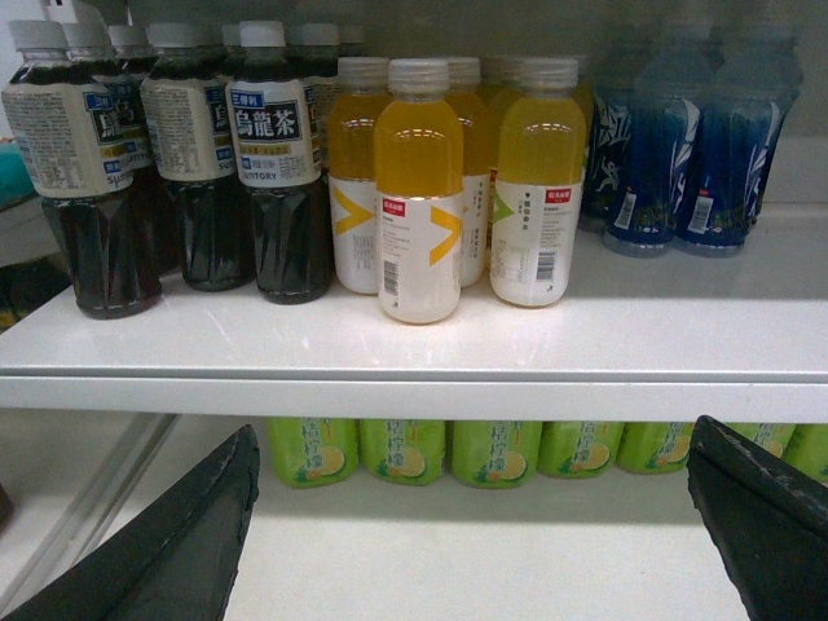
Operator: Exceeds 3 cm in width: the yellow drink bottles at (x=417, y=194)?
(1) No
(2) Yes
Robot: (2)
